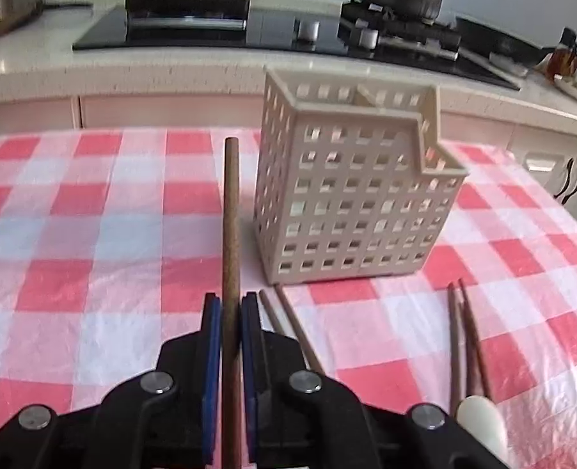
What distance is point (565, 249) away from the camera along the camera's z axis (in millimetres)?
412

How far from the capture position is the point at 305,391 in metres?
0.075

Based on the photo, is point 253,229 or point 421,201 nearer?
point 421,201

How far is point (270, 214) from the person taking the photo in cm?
28.2

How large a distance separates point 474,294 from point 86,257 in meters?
0.337

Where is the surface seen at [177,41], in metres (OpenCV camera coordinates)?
(-0.148, -0.267, 0.485)

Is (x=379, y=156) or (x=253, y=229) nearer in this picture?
(x=379, y=156)

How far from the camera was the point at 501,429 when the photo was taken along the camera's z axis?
21.1 centimetres

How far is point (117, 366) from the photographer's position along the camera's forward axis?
8.75 inches

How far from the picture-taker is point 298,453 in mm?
67

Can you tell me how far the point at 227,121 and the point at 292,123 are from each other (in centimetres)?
30.4

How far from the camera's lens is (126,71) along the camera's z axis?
0.405 m

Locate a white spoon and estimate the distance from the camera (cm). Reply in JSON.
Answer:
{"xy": [483, 425], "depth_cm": 20.9}

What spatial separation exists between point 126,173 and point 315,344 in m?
0.266

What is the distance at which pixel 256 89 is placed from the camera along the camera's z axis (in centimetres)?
46.3

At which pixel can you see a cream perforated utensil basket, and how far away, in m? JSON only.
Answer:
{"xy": [352, 198], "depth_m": 0.260}

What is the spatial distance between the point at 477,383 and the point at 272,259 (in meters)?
0.181

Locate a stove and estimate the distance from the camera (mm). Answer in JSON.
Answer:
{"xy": [212, 34], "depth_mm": 543}

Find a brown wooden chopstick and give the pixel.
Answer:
(231, 230)

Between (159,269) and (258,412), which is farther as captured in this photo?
(159,269)

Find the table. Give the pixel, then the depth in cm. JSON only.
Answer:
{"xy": [54, 275], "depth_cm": 26.7}

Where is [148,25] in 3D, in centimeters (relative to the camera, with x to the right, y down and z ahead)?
(-22.2, -34.4, 55.2)
